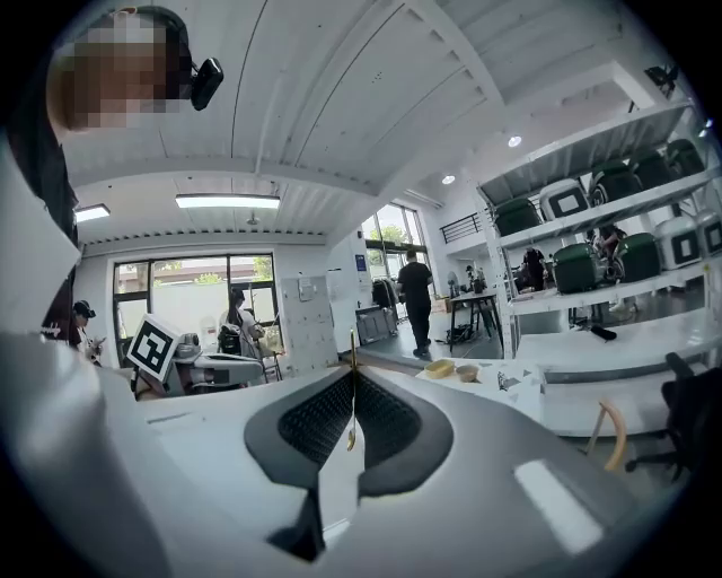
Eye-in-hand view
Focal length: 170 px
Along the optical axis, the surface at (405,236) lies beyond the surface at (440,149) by 4.55m.
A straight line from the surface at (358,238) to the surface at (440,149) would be 3.14m long.
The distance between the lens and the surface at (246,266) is 3.13m.
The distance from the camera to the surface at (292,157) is 1.52m.
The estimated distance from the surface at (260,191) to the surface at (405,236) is 5.12m.
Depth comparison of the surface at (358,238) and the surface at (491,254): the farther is the surface at (358,238).
